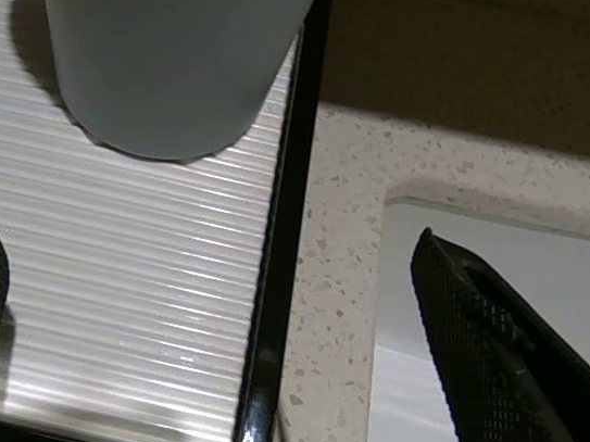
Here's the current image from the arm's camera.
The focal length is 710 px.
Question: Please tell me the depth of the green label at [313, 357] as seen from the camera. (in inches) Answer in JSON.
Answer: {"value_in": null}

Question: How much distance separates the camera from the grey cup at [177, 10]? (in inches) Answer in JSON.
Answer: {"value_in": 5.7}

